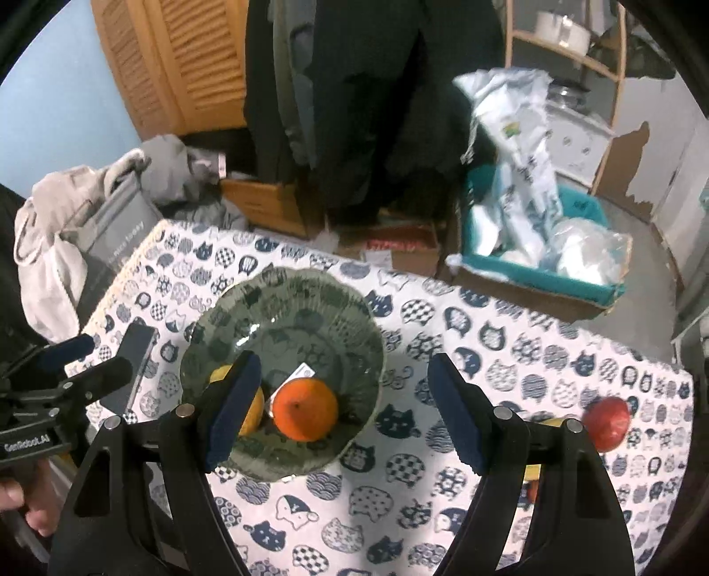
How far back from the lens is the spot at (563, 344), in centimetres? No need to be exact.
about 26 centimetres
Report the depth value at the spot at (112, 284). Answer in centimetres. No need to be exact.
about 41 centimetres
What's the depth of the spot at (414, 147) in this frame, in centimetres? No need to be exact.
about 47 centimetres
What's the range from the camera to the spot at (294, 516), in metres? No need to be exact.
about 0.20 metres
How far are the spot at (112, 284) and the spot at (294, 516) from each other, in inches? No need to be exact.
about 20 inches
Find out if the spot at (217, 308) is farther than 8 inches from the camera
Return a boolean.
true
